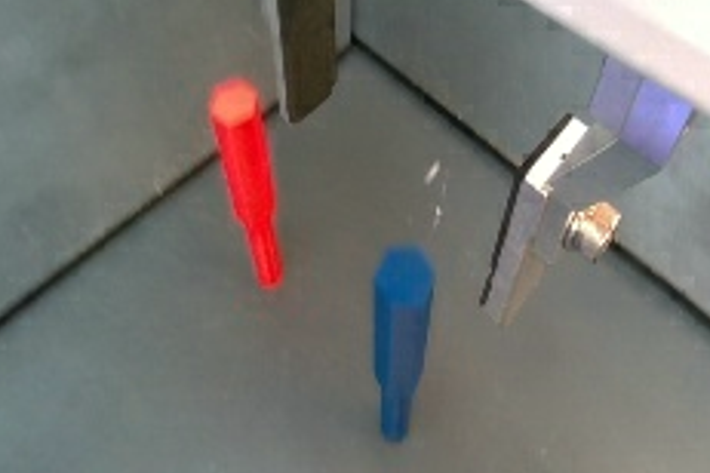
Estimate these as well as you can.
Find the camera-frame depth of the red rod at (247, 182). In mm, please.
236
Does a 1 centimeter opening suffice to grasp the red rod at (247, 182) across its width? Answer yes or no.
no
